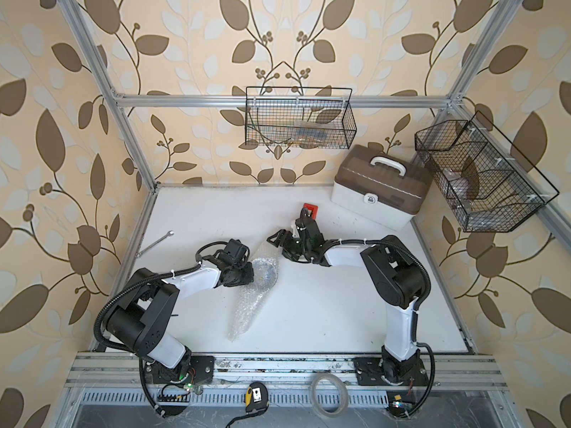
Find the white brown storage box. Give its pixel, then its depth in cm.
(387, 189), 93.1 cm
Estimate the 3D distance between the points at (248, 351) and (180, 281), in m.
0.407
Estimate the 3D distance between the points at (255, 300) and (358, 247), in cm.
37.3
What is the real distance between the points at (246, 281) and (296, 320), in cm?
20.7
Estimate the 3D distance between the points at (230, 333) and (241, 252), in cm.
25.1
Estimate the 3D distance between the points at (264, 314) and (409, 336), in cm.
42.0
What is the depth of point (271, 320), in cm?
84.3
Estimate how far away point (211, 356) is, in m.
0.781
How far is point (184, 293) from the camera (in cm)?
53.5
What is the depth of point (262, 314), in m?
0.854
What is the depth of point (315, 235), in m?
0.800
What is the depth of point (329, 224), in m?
1.086
